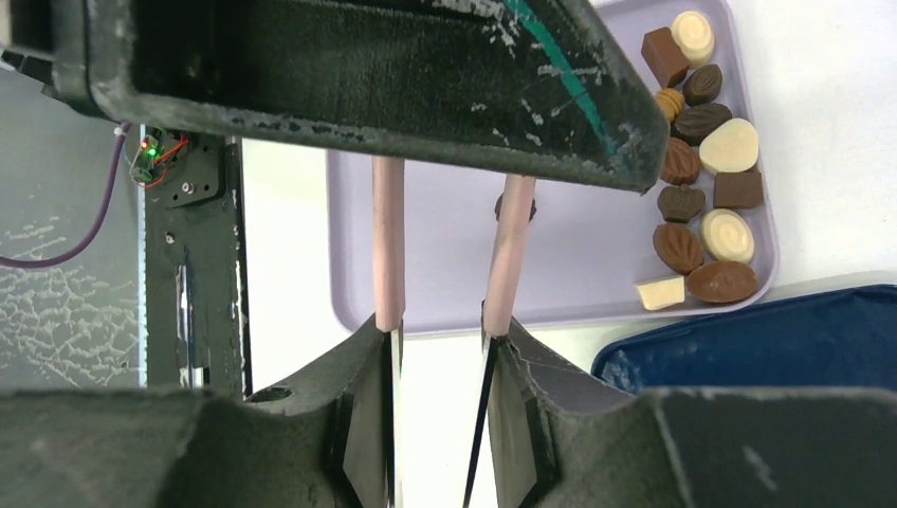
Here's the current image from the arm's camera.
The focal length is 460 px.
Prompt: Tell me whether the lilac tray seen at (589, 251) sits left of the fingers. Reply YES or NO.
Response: NO

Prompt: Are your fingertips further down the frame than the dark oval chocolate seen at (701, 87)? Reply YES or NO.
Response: YES.

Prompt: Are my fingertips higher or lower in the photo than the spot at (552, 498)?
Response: In the photo, the fingertips appear higher than the spot at (552, 498).

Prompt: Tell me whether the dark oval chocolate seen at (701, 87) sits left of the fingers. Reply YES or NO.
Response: NO

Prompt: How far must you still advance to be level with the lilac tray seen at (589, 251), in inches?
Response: 4.6 inches ahead.

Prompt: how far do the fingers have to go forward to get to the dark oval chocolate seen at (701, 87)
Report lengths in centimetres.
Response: About 18.3 centimetres.

